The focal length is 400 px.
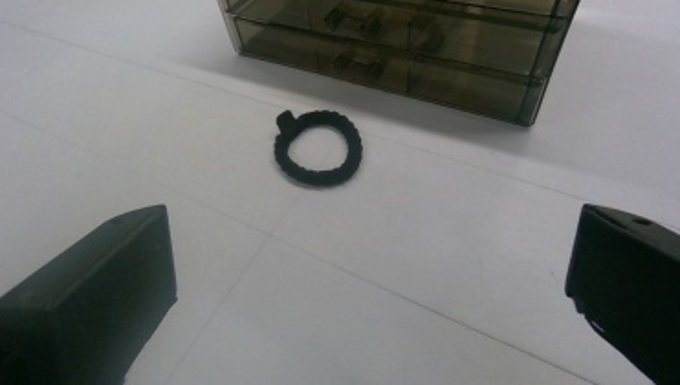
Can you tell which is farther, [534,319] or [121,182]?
[121,182]

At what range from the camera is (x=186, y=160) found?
0.868 ft

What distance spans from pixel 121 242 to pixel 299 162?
0.185 meters

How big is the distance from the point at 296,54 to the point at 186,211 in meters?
0.143

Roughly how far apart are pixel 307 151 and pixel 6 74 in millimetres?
309

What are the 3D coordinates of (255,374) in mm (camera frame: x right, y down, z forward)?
(-38, 83, 179)

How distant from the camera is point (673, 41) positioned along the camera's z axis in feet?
0.936

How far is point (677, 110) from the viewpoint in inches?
9.69

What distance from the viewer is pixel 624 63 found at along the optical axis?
10.90 inches

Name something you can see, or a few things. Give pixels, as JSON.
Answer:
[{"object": "smoky see-through drawer box", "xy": [404, 37]}, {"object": "black braided ring", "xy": [318, 149]}]

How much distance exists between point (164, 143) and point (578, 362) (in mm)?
270

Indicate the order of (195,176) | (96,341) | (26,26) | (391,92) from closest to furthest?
(96,341) < (195,176) < (391,92) < (26,26)

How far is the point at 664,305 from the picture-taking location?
0.070 m

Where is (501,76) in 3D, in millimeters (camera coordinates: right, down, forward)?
(93, -67, 231)

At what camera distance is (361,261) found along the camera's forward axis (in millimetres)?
207

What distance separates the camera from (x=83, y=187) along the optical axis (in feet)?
0.853

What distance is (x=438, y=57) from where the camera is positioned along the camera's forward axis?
0.242 meters
